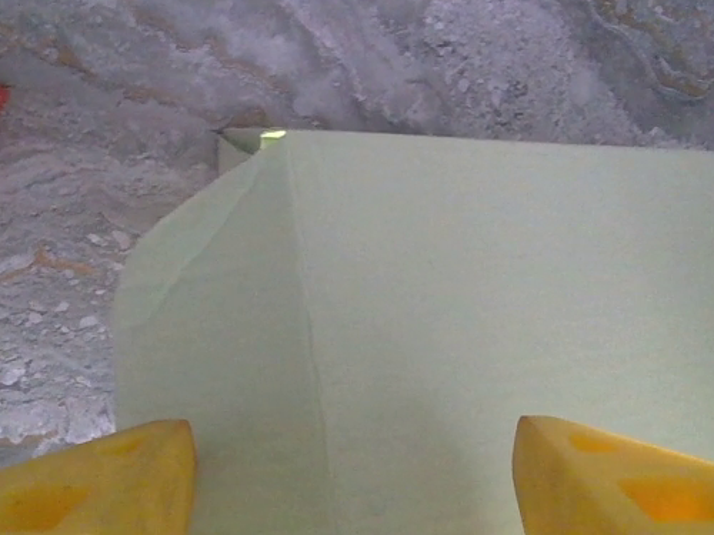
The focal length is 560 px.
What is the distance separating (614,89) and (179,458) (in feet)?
0.595

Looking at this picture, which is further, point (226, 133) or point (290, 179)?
point (226, 133)

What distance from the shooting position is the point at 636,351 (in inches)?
4.90

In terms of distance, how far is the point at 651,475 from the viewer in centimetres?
7.2

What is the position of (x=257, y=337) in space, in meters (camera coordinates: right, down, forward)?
(-0.018, 0.012, 0.100)

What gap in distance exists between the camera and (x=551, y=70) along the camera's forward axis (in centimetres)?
17.9

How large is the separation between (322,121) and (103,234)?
0.065 metres

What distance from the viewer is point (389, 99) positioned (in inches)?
6.30

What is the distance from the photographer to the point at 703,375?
133 millimetres

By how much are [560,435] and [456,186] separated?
0.057m

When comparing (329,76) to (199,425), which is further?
(329,76)

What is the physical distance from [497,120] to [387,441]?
0.117 m

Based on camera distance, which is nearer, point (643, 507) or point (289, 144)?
point (643, 507)

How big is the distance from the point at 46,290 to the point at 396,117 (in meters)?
0.106

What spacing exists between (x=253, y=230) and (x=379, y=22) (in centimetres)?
8.1

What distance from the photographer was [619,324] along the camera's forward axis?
0.409ft

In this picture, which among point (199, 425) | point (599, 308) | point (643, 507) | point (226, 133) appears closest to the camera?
point (643, 507)

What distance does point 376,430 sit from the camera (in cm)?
9.9

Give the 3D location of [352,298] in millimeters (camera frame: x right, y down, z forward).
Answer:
(-1, 6, 103)

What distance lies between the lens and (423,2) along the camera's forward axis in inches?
6.10

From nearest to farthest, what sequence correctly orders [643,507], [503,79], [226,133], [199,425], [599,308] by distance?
1. [643,507]
2. [199,425]
3. [599,308]
4. [226,133]
5. [503,79]

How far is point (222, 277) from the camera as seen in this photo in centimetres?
10.5

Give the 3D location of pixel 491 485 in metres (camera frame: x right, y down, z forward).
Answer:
(0.024, 0.039, 0.103)
